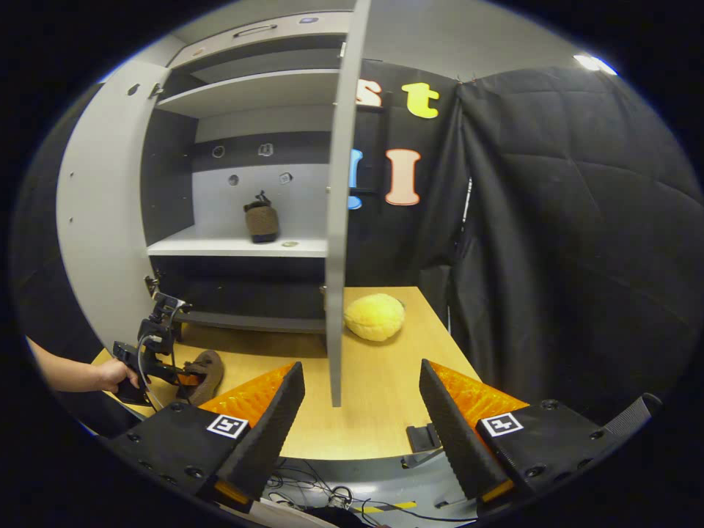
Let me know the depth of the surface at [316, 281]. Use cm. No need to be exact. Maybe 76 centimeters.
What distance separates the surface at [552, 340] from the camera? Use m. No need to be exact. The surface at [552, 340] sits about 0.56 meters away.
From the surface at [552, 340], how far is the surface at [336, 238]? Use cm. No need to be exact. About 87 centimeters, straight-line.
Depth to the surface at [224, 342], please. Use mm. The camera is 575 millimeters from the surface at [224, 342].
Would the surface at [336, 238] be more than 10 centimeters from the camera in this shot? yes
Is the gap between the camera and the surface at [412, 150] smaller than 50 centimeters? no
